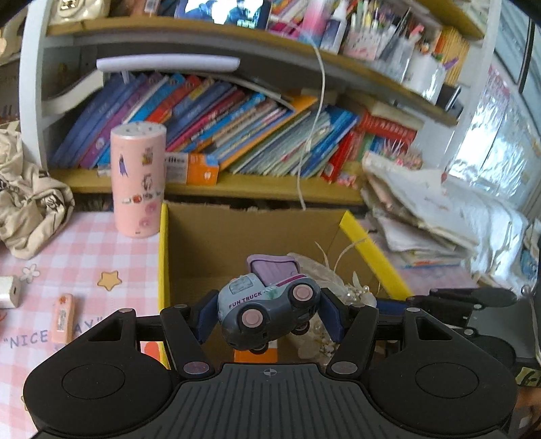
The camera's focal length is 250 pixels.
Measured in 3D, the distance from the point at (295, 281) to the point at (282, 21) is 439 mm.
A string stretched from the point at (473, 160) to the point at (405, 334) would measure 1558 mm.
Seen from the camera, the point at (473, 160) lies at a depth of 1061 mm.
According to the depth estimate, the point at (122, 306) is 261 mm from the camera.
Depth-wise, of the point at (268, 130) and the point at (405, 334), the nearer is the point at (405, 334).
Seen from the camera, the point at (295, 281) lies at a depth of 130 mm.
